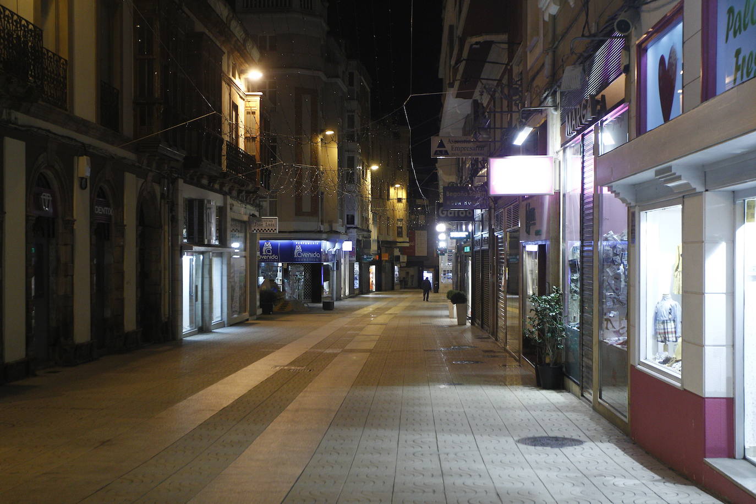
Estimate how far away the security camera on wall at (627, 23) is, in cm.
853.9
